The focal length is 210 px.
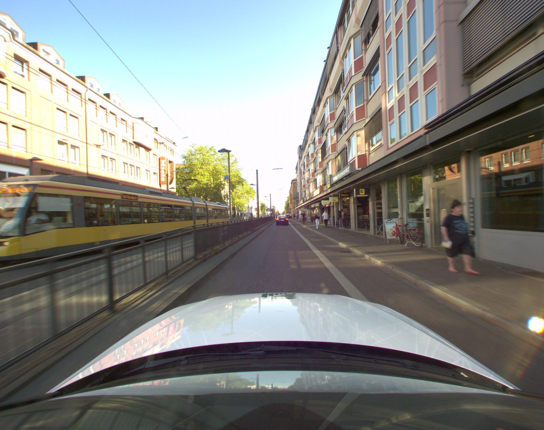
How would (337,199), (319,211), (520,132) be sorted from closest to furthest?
(520,132)
(337,199)
(319,211)

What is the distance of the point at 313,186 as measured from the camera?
112 feet

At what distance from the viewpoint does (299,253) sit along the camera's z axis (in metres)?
8.47

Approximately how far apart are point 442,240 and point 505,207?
111 inches

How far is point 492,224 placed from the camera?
5.70 meters

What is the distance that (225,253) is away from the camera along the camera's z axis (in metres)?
7.85

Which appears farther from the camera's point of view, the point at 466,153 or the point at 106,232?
the point at 106,232

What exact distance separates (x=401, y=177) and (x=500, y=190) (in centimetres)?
367

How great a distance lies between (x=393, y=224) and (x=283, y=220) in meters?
21.0

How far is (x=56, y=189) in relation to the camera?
7924mm

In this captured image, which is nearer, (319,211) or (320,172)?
(320,172)

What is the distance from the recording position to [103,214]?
41.1ft

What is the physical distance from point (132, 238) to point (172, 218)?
444 centimetres

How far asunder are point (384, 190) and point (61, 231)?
14.0m

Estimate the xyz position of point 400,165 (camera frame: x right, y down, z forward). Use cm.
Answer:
(469, -178, 752)

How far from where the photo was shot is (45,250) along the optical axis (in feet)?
24.7

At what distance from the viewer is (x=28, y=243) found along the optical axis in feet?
23.5

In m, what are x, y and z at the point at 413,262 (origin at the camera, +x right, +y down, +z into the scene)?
(4.02, 1.34, 5.88)

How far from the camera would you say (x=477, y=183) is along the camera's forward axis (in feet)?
18.5

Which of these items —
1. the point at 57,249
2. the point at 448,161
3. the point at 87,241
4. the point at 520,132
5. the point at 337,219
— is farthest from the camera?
the point at 337,219

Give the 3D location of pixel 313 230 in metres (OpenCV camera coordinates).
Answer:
(3.99, 1.48, 20.06)

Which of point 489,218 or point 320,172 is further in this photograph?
point 320,172

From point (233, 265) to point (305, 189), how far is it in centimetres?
4124
